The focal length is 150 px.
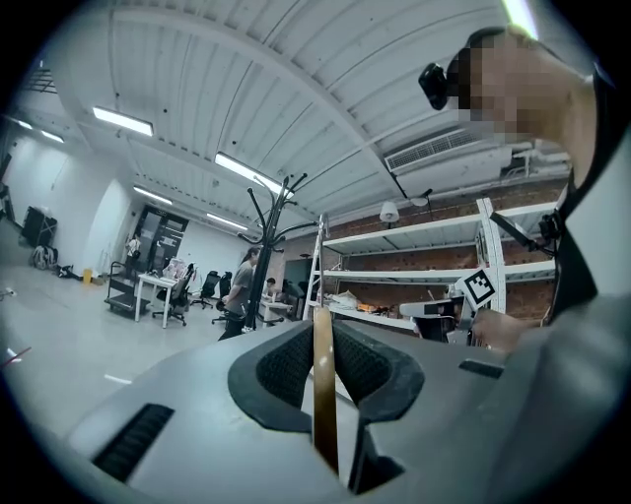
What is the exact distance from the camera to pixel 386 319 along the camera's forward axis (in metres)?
1.193

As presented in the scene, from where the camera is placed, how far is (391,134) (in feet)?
4.336

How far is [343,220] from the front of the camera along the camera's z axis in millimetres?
2934

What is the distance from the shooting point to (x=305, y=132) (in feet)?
4.955

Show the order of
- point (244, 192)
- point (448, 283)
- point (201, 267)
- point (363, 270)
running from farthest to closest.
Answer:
point (201, 267), point (244, 192), point (363, 270), point (448, 283)

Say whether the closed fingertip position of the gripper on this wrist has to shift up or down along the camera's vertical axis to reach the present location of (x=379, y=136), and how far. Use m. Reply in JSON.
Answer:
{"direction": "up", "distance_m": 1.210}

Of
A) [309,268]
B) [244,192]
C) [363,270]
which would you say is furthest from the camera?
[244,192]

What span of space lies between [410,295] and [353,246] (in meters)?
0.982

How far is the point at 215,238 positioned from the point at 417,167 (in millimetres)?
5564

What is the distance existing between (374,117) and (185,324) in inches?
169.85

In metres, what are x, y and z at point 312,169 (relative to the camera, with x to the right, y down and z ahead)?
(-0.074, -1.238, 2.107)

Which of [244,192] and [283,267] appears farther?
[283,267]

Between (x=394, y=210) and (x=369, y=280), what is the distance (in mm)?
1009

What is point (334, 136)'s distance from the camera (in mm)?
1504

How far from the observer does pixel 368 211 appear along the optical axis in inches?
98.10

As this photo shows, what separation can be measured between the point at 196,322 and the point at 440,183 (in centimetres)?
474.3

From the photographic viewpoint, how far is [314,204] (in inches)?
121.48

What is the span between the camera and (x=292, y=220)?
4.003 metres

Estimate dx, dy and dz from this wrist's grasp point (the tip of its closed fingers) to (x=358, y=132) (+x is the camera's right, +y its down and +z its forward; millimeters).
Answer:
(413, -1261, 1142)

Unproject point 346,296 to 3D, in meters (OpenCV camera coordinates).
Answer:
(0.398, 0.623, 1.933)

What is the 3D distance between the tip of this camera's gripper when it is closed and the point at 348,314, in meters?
1.542

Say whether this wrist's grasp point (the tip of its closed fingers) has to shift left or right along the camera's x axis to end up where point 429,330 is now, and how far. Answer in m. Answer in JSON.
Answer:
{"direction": "right", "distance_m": 0.227}

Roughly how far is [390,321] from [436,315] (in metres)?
1.136

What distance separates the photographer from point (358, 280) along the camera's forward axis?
2.217 metres

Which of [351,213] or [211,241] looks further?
[211,241]

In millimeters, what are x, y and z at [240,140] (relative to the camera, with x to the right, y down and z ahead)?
(-1072, -1546, 1661)
